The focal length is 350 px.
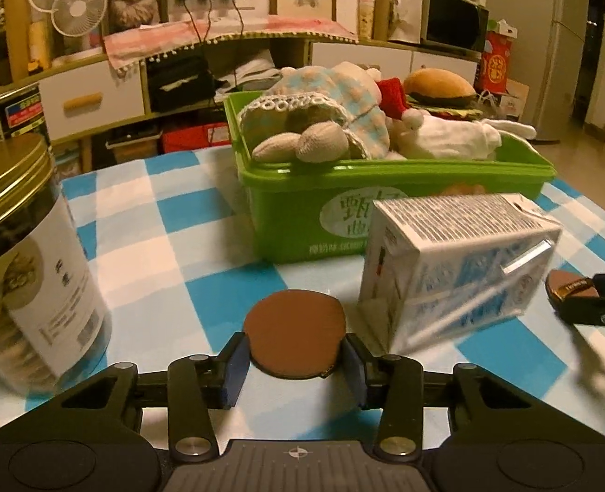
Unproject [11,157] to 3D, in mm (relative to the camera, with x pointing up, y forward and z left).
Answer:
(37, 98, 114)

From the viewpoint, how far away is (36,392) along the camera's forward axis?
124 mm

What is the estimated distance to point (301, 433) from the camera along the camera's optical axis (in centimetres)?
13.1

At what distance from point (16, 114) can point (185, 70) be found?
0.92 m

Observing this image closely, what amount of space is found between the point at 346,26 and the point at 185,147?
922 millimetres

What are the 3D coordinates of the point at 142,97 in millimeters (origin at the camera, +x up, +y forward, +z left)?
(449, 892, 473)

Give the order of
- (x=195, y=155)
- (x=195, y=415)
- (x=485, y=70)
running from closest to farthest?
(x=195, y=415) → (x=195, y=155) → (x=485, y=70)

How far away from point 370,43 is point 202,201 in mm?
1174

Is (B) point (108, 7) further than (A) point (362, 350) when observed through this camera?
Yes

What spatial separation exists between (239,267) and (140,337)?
0.08 meters

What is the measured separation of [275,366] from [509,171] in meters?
0.20

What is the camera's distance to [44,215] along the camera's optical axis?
10.5cm

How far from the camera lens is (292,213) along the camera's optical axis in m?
0.19

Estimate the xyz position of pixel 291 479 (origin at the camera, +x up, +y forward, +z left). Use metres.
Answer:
(-0.040, 0.050, 0.002)

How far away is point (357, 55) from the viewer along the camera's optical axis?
113.2cm

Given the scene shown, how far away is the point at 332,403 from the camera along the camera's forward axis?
0.14 metres

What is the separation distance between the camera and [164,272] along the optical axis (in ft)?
0.68

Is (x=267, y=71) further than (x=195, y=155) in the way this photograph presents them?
Yes

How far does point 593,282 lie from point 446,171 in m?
0.13

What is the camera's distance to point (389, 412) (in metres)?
0.07

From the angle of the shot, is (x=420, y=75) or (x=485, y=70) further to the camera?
(x=485, y=70)

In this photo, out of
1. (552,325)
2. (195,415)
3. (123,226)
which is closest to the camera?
(195,415)

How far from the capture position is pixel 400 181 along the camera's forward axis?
0.19 m
